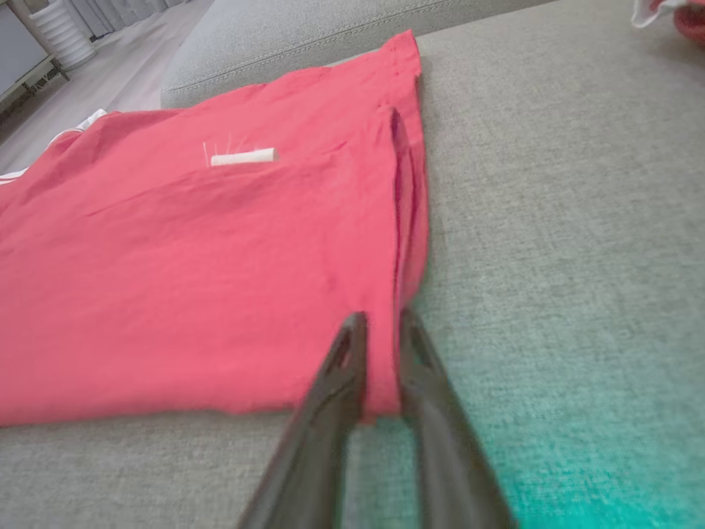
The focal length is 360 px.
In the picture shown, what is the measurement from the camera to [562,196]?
0.11m

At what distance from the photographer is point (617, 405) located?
73 millimetres

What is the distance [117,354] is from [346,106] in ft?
0.48

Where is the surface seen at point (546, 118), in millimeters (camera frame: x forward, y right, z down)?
(141, 76, -58)

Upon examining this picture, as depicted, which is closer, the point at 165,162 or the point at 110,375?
the point at 110,375

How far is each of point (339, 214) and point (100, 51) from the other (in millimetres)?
3731

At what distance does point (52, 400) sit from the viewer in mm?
116

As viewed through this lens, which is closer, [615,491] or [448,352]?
[615,491]

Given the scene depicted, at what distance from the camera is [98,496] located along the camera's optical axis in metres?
0.10

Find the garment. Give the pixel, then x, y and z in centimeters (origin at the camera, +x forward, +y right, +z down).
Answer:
(164, 279), at (13.7, -6.9, 0.6)

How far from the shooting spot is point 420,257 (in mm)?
110

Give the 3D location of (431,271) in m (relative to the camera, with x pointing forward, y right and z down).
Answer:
(0.110, 0.024, 0.002)

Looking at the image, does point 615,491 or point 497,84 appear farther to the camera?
point 497,84

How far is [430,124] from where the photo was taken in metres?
0.16

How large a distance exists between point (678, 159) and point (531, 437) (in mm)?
104

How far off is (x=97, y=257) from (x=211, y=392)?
9.7cm

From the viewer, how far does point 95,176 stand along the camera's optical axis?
0.737ft

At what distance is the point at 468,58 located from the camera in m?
0.20
